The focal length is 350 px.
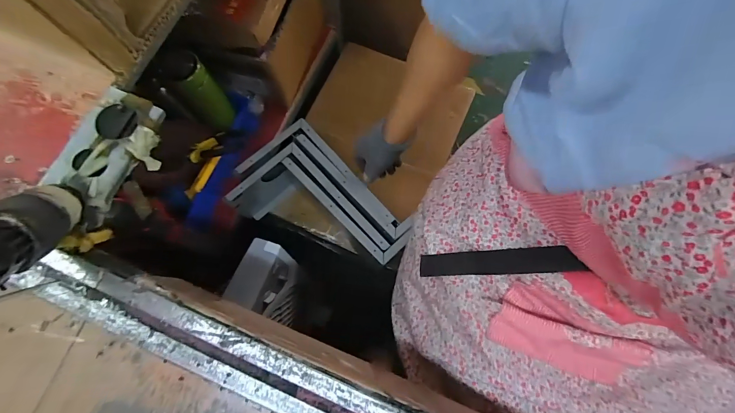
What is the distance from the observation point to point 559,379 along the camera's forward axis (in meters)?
0.354

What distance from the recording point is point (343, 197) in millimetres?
622

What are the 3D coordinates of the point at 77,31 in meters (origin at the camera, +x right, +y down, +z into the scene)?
(-0.228, -0.138, 0.280)

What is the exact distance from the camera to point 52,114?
1.092ft

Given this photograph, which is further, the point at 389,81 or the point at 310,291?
the point at 310,291

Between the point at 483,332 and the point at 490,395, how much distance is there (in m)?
0.067

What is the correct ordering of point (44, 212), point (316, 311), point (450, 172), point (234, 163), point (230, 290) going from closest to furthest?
point (44, 212)
point (450, 172)
point (230, 290)
point (234, 163)
point (316, 311)

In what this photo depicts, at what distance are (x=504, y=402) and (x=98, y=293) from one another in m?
0.382

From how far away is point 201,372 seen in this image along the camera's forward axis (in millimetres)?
273

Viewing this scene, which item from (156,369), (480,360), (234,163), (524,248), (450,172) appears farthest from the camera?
(234,163)

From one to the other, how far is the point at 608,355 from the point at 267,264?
44.7 cm

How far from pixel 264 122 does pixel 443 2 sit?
0.617 m

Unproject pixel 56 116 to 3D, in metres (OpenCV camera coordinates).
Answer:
(-0.291, -0.084, 0.332)

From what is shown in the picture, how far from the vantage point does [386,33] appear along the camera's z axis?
92.7 cm

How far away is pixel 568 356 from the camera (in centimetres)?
35.7

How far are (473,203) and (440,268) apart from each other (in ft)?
0.256

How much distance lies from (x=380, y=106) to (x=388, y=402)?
0.629 meters

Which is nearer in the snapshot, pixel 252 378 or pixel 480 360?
pixel 252 378

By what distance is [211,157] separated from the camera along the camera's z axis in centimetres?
65.0

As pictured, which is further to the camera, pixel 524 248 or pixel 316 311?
pixel 316 311

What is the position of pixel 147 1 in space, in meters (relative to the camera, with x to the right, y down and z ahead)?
(-0.222, -0.207, 0.358)

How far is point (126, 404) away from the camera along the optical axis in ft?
0.895

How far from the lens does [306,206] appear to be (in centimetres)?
78.5
